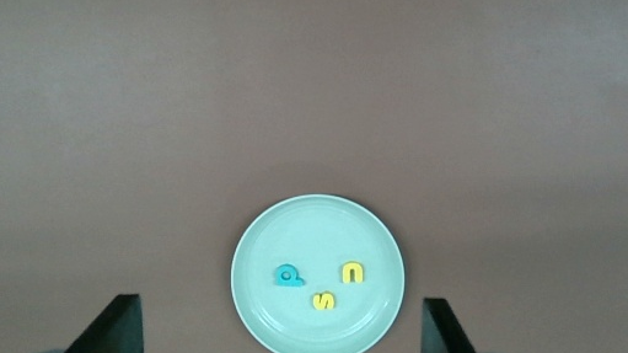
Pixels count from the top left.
<question>Point to the green plate, then give the depth in centimetres.</question>
<answer>(315, 337), 56.1 cm</answer>
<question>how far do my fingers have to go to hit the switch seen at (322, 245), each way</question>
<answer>I don't see any switch in this image.</answer>
